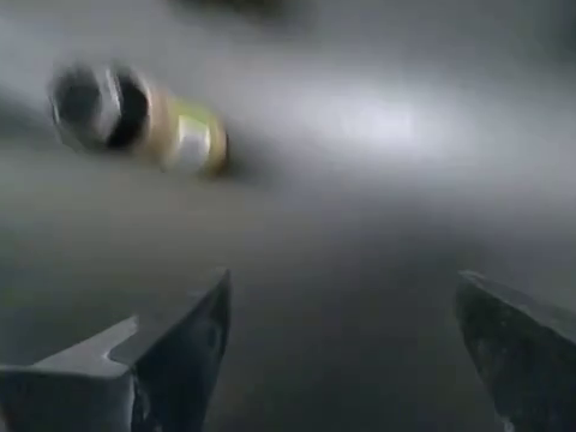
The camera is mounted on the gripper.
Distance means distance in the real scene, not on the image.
- pixel column 95, row 298–pixel column 264, row 177 distance: 170 millimetres
- z offset pixel column 264, row 177 from pixel column 564, row 233: 59 millimetres
- pixel column 435, row 244 observed depth: 234 millimetres
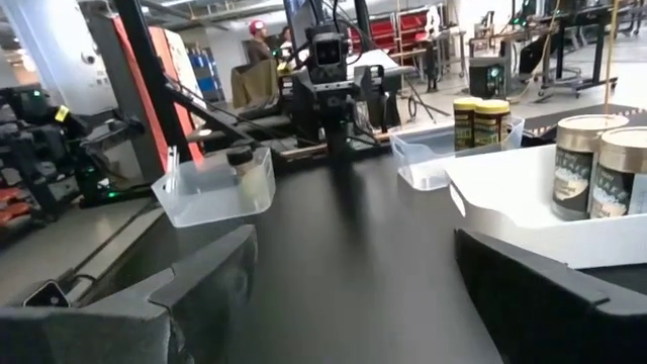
- pixel column 212, row 94–pixel column 434, row 292 distance: 4519 millimetres
- z offset pixel column 212, row 94 from pixel column 434, row 292: 4009 millimetres
- pixel column 325, row 91 observed depth: 567 millimetres
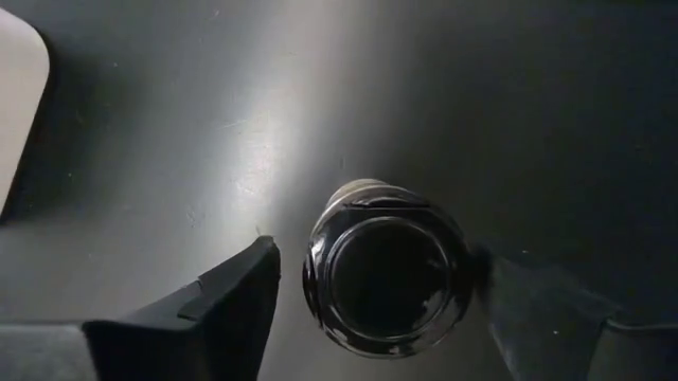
- pixel column 288, row 144–pixel column 286, row 326 distance: 106 millimetres
- z offset pixel column 9, row 85 from pixel column 142, row 320: 103 millimetres
- pixel column 288, row 255 observed depth: 198 millimetres
